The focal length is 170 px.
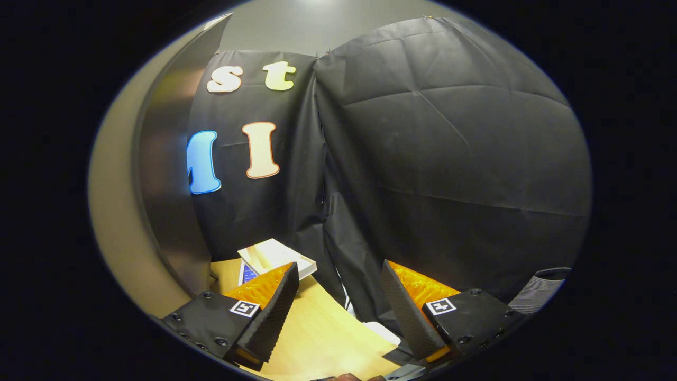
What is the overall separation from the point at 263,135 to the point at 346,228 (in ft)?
2.082

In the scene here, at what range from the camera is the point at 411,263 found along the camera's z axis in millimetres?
531

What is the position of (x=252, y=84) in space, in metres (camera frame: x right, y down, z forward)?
(-0.438, -0.627, 0.590)

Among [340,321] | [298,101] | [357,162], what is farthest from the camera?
[298,101]

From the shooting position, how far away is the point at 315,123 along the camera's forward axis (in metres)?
0.791

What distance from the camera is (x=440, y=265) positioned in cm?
44.0

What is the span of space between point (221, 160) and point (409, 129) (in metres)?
0.714

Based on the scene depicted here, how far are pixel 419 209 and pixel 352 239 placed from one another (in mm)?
382

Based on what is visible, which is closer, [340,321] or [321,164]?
[340,321]

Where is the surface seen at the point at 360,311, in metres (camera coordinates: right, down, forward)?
(0.125, 0.767, 0.743)

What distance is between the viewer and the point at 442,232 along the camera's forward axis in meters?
0.425

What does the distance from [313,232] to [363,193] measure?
365mm

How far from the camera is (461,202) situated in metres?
0.369

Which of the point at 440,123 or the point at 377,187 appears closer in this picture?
the point at 440,123

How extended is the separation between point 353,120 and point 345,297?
1049 mm

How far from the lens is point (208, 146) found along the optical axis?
494mm

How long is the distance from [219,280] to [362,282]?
659 mm

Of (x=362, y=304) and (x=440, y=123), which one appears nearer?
(x=440, y=123)

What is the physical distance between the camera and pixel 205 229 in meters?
0.533

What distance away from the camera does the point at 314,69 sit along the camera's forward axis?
75.5 cm

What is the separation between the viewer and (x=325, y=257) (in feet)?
2.697

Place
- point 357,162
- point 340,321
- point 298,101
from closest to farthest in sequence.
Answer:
point 340,321 < point 357,162 < point 298,101

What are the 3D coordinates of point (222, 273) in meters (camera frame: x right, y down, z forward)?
(-0.466, 0.361, 0.485)
